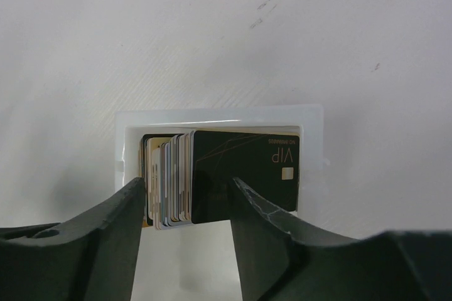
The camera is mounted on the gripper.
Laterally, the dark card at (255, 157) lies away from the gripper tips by 0.043m right.
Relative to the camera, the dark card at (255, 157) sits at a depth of 0.168m.
